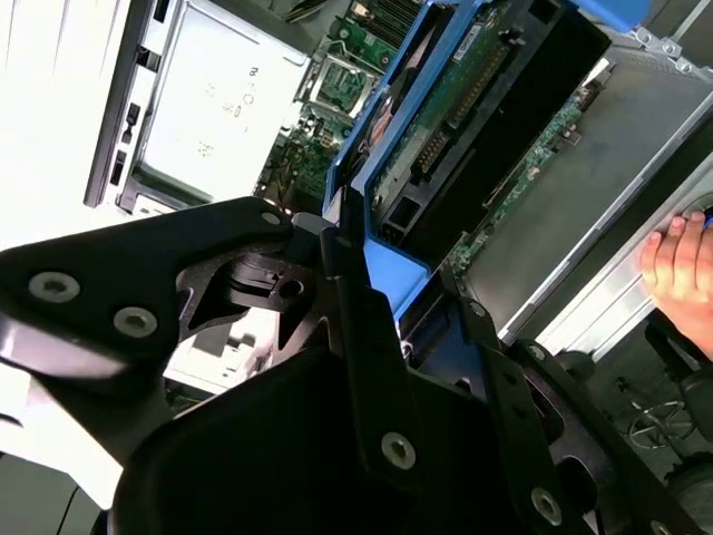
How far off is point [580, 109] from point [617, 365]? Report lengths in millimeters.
1625 millimeters.
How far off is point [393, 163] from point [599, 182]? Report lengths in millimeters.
278 millimeters.
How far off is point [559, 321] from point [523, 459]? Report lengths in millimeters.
564 millimeters.
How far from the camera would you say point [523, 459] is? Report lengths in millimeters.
77 millimeters.
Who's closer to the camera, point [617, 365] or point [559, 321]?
Point [559, 321].
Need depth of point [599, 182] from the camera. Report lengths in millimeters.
354 millimeters.
